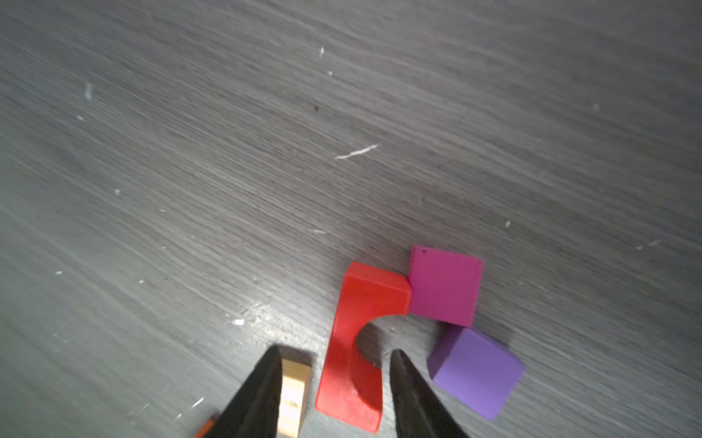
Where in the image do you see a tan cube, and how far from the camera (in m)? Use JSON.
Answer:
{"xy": [294, 394], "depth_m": 0.128}

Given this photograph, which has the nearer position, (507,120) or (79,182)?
(507,120)

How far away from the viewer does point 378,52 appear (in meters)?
0.13

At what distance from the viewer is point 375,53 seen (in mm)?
132

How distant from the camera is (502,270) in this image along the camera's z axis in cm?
12.3

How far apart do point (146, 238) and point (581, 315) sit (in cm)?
24.6

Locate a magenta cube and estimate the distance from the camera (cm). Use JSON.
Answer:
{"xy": [442, 285], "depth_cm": 11.4}

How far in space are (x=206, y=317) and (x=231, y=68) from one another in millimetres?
143

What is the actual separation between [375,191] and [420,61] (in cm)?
6.8

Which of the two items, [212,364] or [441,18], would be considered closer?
[441,18]

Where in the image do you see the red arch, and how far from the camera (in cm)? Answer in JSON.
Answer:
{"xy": [361, 303], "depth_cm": 10.7}

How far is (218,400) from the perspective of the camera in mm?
152

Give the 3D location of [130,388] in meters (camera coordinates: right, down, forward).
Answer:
(-0.138, 0.106, 0.164)

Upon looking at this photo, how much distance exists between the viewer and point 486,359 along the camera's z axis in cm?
11.1

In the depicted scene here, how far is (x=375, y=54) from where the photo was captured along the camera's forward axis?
0.13 meters

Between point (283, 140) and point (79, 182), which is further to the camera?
point (79, 182)

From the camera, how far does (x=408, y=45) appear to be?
5.08 inches

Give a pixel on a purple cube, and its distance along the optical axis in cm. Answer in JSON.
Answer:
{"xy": [474, 373], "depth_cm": 11.2}

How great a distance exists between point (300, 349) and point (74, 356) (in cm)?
16.7

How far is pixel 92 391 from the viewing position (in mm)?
169

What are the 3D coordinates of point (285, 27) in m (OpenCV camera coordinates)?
(-0.030, -0.104, 0.141)
